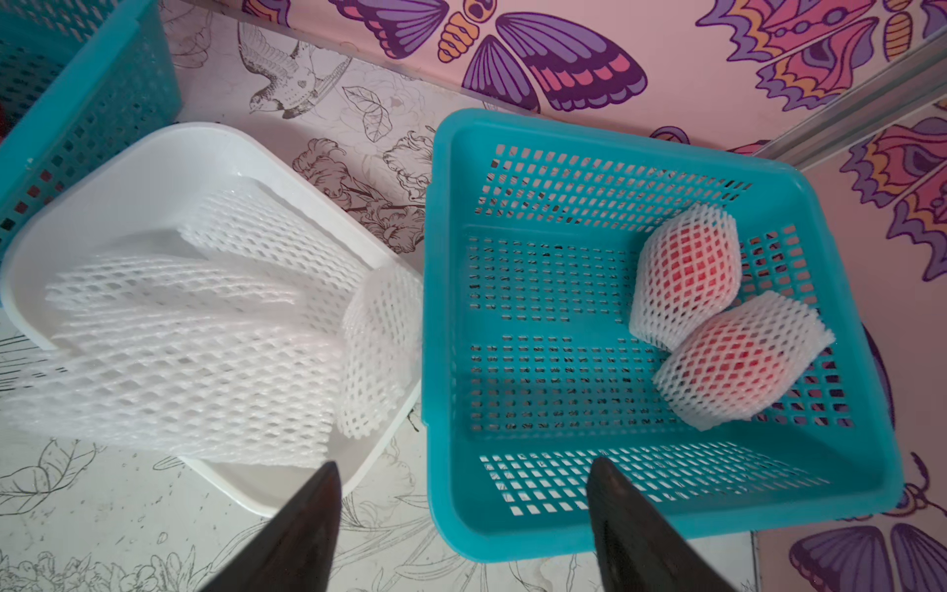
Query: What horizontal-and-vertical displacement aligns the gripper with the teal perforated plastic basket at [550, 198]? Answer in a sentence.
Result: It needs 7.7 centimetres to the right and 2.1 centimetres up.
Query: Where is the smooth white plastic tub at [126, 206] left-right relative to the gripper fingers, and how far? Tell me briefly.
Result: Should be 23.5 centimetres to the left.
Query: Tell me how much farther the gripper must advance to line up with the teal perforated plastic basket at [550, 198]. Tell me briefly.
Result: 25.1 centimetres from the fingertips.
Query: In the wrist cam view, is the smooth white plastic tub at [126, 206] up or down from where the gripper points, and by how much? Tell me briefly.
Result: Roughly 3.4 centimetres up.
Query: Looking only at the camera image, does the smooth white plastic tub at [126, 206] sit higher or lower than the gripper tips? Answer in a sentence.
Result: The smooth white plastic tub at [126, 206] is higher in the camera image.
